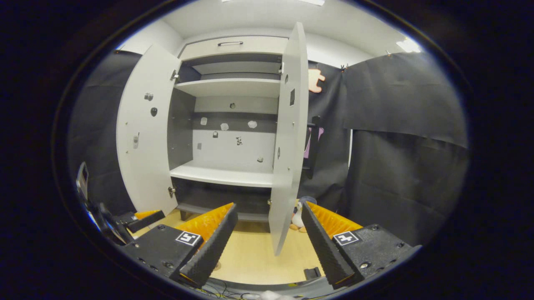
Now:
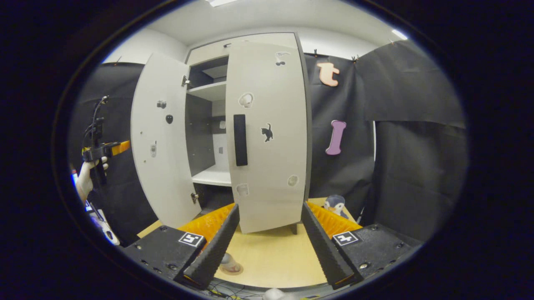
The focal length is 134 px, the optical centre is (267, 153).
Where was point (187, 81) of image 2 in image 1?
[176, 76]
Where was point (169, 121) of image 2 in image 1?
[153, 114]
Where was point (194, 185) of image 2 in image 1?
[172, 179]
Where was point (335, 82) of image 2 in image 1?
[319, 89]
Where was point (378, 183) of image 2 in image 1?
[352, 188]
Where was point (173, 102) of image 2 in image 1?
[160, 95]
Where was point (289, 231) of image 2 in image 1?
[262, 229]
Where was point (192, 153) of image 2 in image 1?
[172, 147]
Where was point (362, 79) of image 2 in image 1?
[346, 88]
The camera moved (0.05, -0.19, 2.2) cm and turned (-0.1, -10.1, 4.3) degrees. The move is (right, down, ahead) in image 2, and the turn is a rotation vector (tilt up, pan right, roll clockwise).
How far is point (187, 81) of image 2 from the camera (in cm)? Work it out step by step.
Match in image 1: (176, 76)
Lens distortion: too large to triangulate
Depth by eye ≈ 41.0 cm
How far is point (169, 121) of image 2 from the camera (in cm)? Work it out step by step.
Match in image 1: (153, 114)
Lens distortion: too large to triangulate
Depth by eye ≈ 36.7 cm
